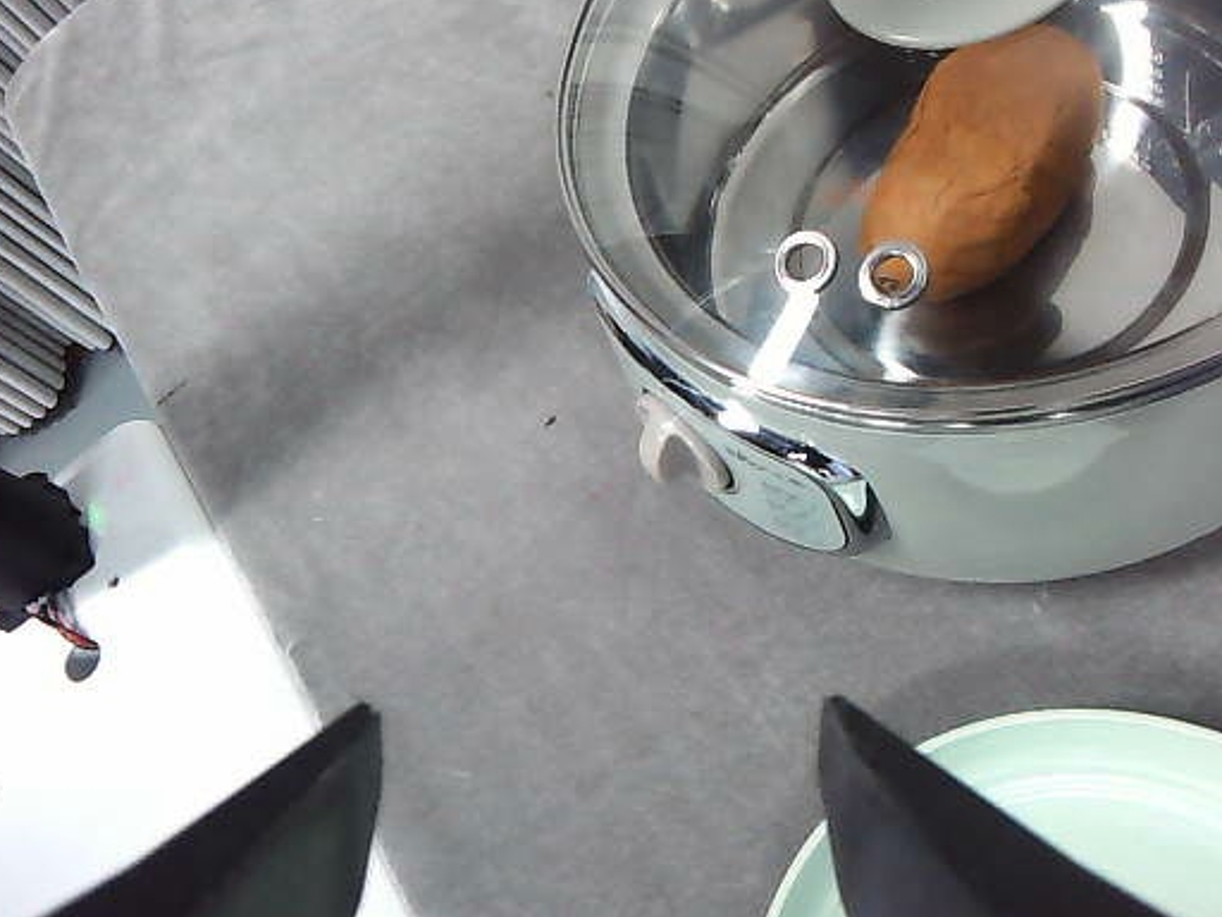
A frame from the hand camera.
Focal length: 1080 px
Input: Do you know how wide the orange-brown potato is, in cm?
Output: 5.5 centimeters
Input: Could you estimate how far the green plate is from the camera, in cm?
Output: 31.5 centimeters
Input: If you measured the orange-brown potato with a tape, what would you get along its longest side, in cm?
Output: 8.5 centimeters
Input: Quick one: depth of the orange-brown potato, in cm?
Output: 31.8 centimeters
